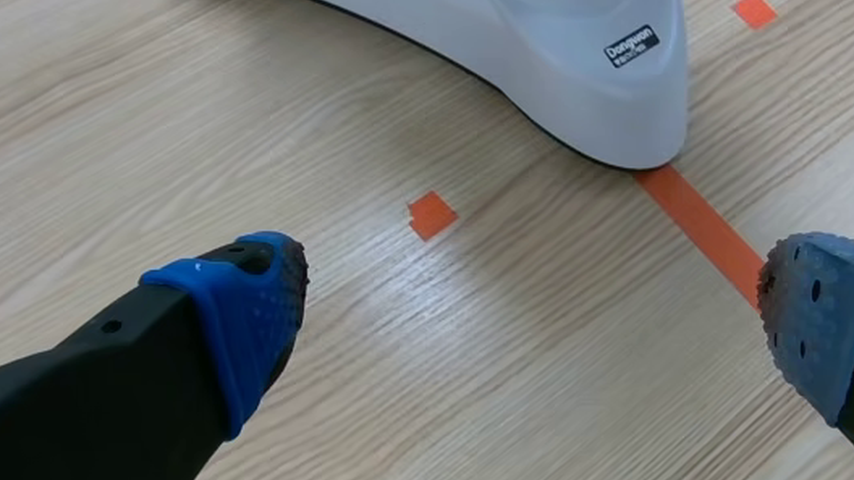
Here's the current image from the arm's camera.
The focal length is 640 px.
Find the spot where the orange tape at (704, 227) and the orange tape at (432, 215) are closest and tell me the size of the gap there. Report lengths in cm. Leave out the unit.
9
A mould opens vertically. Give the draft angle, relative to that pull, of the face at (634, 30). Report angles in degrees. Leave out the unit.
68
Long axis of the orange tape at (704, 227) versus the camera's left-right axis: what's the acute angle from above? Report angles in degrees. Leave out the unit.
56
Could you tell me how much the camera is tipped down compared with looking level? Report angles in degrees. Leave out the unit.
65
